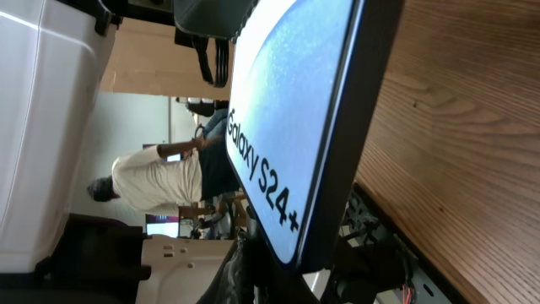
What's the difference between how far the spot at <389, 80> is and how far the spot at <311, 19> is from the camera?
About 38.2 cm.
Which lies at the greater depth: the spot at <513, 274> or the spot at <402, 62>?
It's the spot at <402, 62>.
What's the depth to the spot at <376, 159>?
I'd estimate 45.7 cm.
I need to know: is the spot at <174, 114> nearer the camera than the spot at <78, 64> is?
no
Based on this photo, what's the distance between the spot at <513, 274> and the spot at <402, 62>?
It's about 29.3 cm.
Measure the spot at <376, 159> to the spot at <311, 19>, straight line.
That's roughly 44.7 cm.
